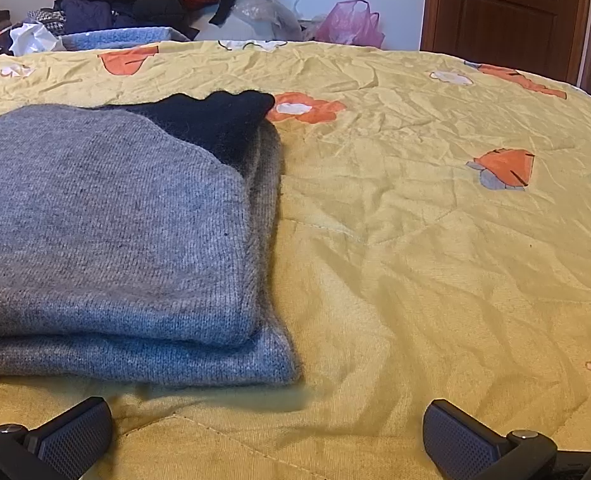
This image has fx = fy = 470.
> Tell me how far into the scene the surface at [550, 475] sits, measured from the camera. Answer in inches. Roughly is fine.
3 inches
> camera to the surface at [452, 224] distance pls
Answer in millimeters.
251 millimeters
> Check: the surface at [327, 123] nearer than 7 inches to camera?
No
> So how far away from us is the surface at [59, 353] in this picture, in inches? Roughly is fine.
6 inches
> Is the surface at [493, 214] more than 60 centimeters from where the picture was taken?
No
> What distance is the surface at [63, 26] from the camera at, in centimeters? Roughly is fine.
147 centimeters
